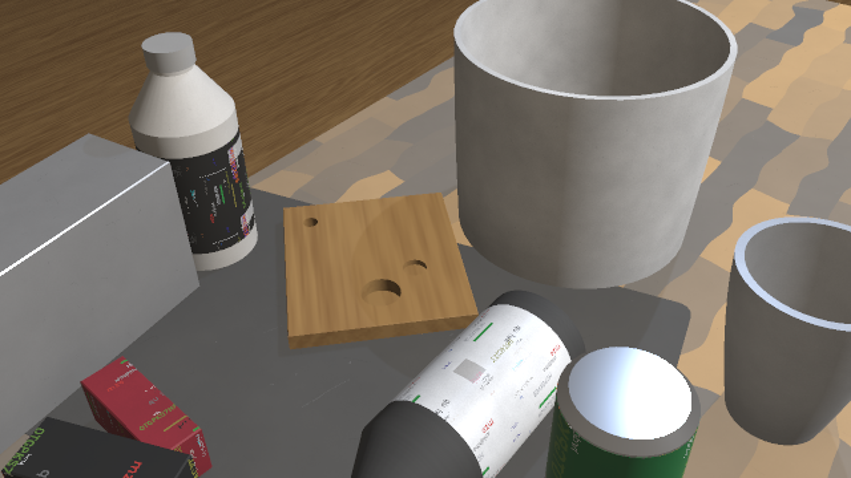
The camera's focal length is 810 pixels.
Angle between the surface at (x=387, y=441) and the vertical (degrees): 57
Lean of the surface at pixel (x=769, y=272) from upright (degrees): 8
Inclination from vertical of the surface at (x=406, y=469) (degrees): 56
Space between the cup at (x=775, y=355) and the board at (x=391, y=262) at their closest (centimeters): 15
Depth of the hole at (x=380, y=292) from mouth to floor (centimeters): 1
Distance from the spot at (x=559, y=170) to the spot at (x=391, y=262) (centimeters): 13
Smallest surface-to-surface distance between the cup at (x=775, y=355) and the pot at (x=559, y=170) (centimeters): 8
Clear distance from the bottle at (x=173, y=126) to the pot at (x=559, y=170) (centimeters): 14
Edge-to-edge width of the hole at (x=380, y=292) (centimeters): 3
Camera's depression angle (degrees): 38
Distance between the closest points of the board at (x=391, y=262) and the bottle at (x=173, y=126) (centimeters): 2
